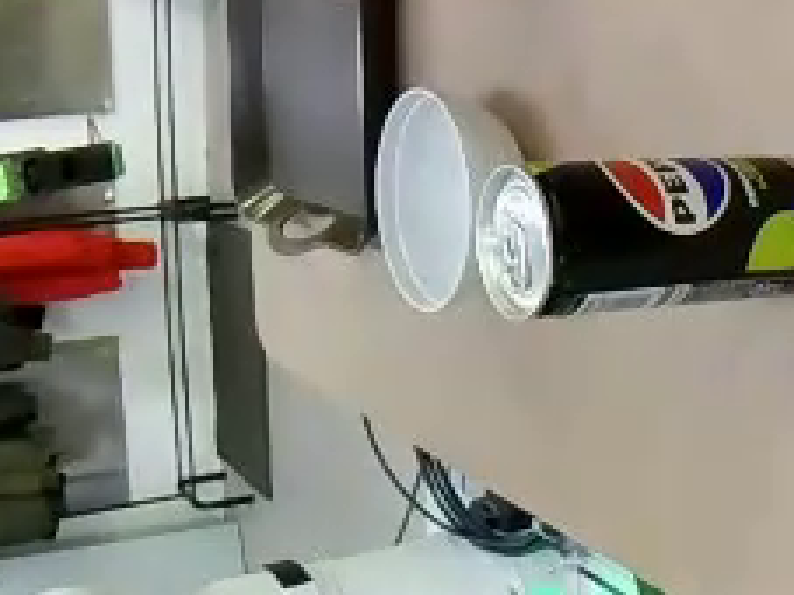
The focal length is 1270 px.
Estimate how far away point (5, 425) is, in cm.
430.3
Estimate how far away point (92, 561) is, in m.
4.53
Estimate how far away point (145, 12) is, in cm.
402.4
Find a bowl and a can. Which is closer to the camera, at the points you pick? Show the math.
Bowl: at (442, 145), depth ~ 61.3 cm
Can: at (582, 236), depth ~ 39.6 cm
Depths: 39.6 < 61.3
Closer to the camera: can
